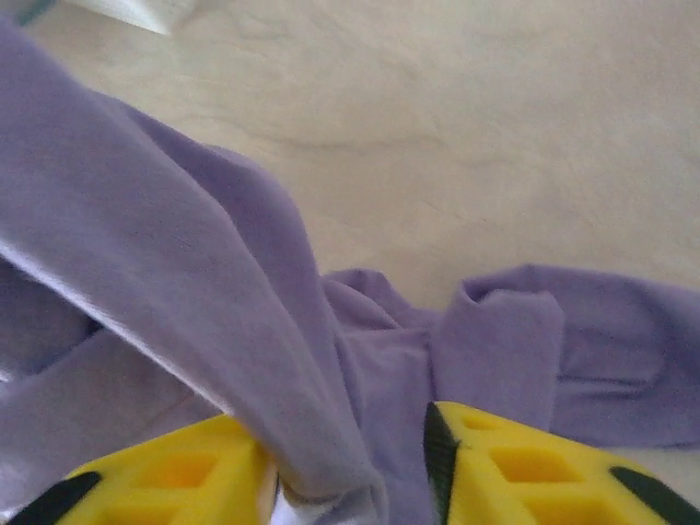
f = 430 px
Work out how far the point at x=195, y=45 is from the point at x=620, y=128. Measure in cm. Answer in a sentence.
The point at x=195, y=45 and the point at x=620, y=128 are 41.5 cm apart.

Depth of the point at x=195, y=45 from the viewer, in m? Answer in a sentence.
The point at x=195, y=45 sits 0.455 m from the camera.

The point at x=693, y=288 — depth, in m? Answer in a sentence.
The camera is separated from the point at x=693, y=288 by 0.279 m.

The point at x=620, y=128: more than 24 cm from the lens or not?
yes

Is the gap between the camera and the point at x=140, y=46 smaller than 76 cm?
yes

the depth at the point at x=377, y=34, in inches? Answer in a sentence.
The point at x=377, y=34 is at a depth of 16.3 in.

